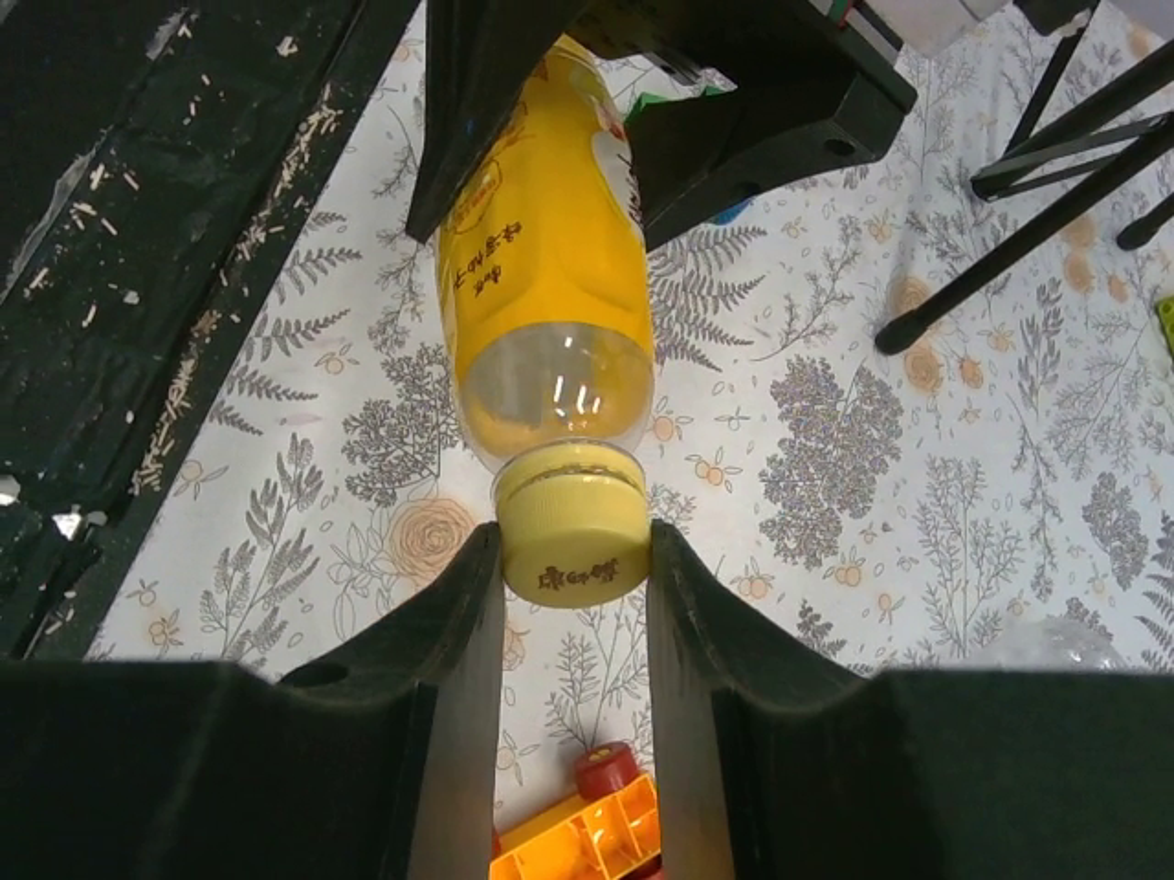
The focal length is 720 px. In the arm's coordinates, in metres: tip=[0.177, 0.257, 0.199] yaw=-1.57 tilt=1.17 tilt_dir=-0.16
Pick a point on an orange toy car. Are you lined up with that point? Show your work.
Orange toy car: pixel (600, 835)
Going straight down, the gripper lands at: (581, 540)
Error right in the picture ≈ 0.069 m
Error up in the picture ≈ -0.097 m
Picture right, in the arm's axes = (cos(yaw), sin(yaw)) = (cos(-1.57), sin(-1.57)) = (0.001, -1.000)
Picture up, in the arm's axes = (-sin(yaw), cos(yaw)) = (1.000, 0.001)
Move = error right * picture right + error up * picture up = 0.069 * (0.001, -1.000) + (-0.097) * (1.000, 0.001) = (-0.097, -0.069) m
Target = tip + move = (0.177, 0.257) + (-0.097, -0.069) = (0.080, 0.188) m
Length of the move = sqrt((-0.097)^2 + (-0.069)^2) = 0.119 m
Lined up (within 0.02 m)? 0.119 >= 0.02, so no
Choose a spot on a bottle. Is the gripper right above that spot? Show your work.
Bottle: pixel (540, 239)
Going straight down, the gripper lands at: (581, 540)
Error right in the picture ≈ -0.009 m
Error up in the picture ≈ 0.069 m
Picture right, in the arm's axes = (cos(yaw), sin(yaw)) = (cos(-1.57), sin(-1.57)) = (0.001, -1.000)
Picture up, in the arm's axes = (-sin(yaw), cos(yaw)) = (1.000, 0.001)
Move = error right * picture right + error up * picture up = -0.009 * (0.001, -1.000) + 0.069 * (1.000, 0.001) = (0.069, 0.009) m
Target = tip + move = (0.177, 0.257) + (0.069, 0.009) = (0.246, 0.266) m
Length of the move = sqrt(0.069^2 + 0.009^2) = 0.070 m
Lined up (within 0.02 m)? 0.070 >= 0.02, so no
